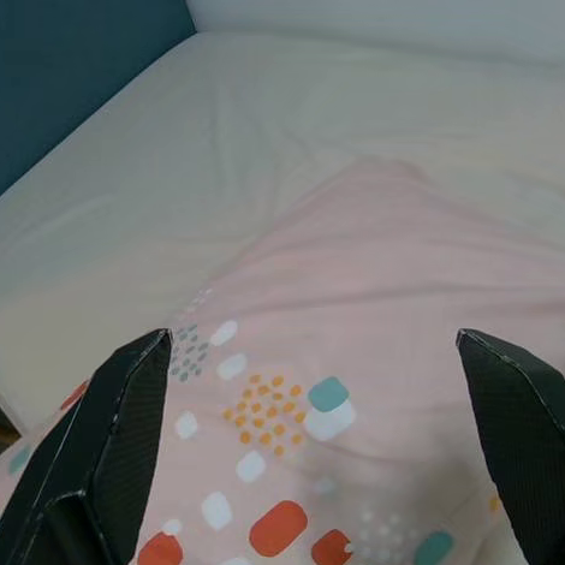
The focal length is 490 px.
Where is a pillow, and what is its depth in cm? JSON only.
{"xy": [320, 447], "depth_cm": 28.4}
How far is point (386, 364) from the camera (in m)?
0.30
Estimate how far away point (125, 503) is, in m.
0.08
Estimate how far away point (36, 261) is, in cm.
84.5
